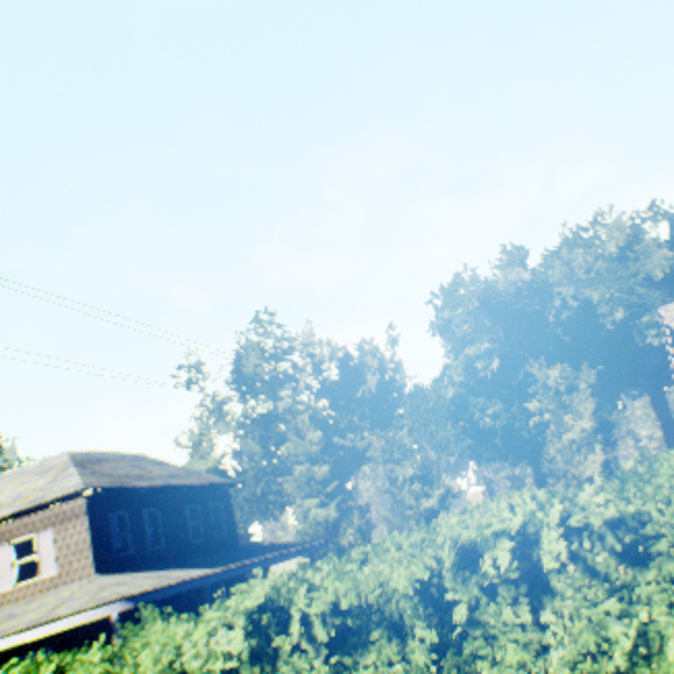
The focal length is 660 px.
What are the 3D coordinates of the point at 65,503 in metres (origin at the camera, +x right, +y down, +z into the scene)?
(-9.39, 5.86, 25.95)

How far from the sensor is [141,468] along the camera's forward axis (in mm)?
31089

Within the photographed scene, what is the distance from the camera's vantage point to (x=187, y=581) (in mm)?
23985

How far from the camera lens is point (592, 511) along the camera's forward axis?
7.96 meters

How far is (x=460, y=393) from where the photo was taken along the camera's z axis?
5813 centimetres

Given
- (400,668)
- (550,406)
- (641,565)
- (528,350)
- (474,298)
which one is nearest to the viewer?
(641,565)

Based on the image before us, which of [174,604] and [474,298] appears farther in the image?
[474,298]

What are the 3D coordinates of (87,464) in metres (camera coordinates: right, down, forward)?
(-9.56, 4.96, 28.63)

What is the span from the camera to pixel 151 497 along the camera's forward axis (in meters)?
29.1

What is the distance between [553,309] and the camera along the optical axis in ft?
184

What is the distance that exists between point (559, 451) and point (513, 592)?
22.4m

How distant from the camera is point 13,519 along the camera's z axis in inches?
1043

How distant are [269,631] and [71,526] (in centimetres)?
1855

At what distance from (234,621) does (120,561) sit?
18.4 metres

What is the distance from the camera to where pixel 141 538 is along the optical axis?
2773 cm

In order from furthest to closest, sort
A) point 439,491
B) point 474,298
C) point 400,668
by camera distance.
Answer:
point 474,298
point 439,491
point 400,668

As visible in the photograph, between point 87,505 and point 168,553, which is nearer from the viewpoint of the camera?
point 87,505

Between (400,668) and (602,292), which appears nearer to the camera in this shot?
(400,668)

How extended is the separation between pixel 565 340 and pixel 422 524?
137 ft

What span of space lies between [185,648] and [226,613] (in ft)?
2.15

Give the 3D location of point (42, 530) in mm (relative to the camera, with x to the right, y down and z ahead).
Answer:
(-10142, 6783, 26025)

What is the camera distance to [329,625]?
8.90 m

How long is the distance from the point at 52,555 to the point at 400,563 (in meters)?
19.5
